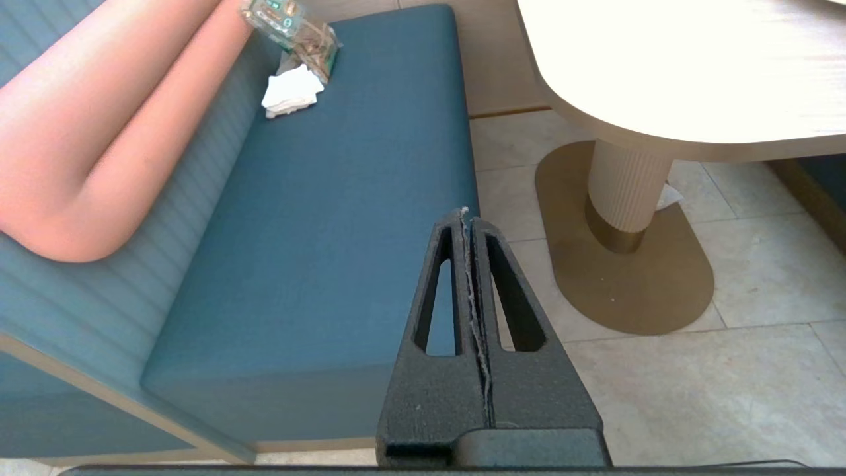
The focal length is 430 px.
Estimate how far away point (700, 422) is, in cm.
88.6
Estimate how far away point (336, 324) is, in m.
0.634
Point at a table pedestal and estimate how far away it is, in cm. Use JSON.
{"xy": [630, 262], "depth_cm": 115.8}
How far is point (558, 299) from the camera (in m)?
1.118
